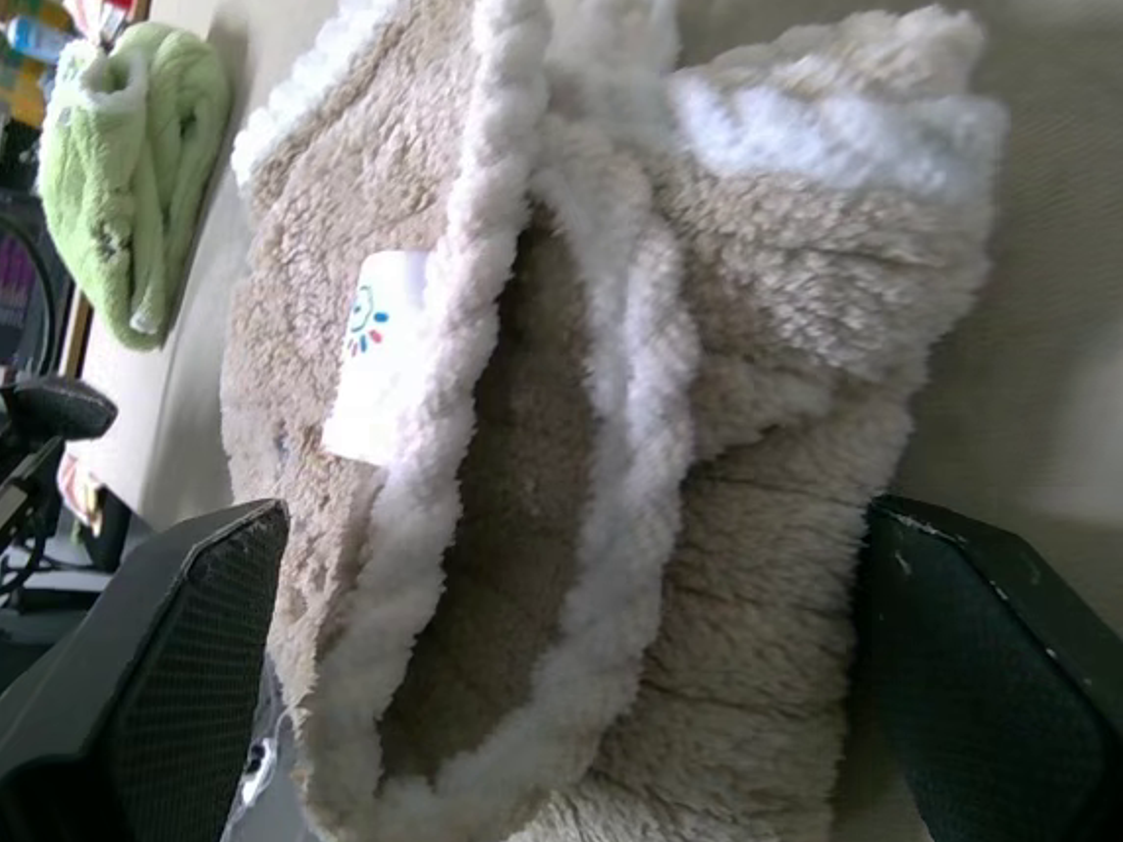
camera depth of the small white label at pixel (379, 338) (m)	0.10
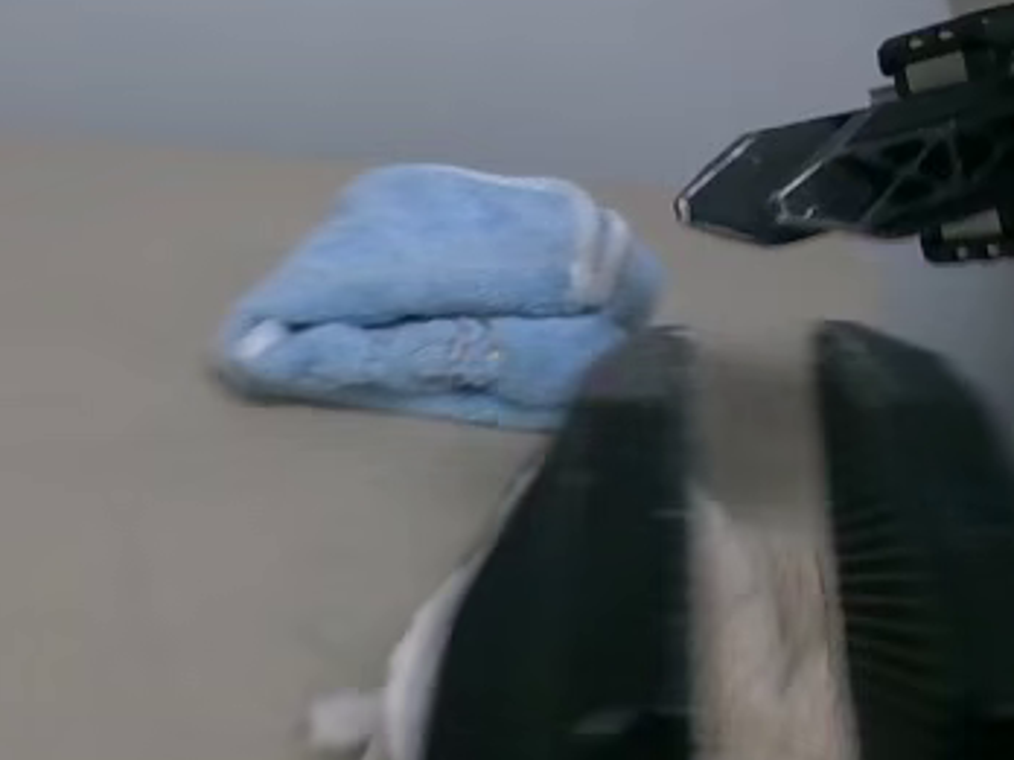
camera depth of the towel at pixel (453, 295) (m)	0.43
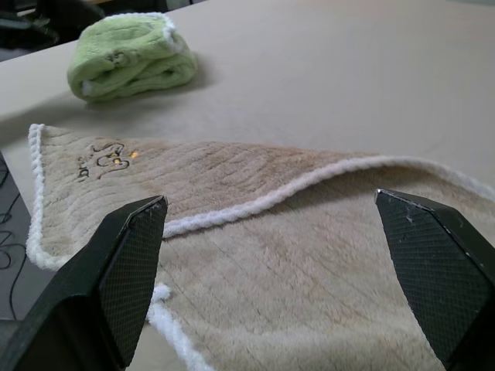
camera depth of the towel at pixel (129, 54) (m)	0.36
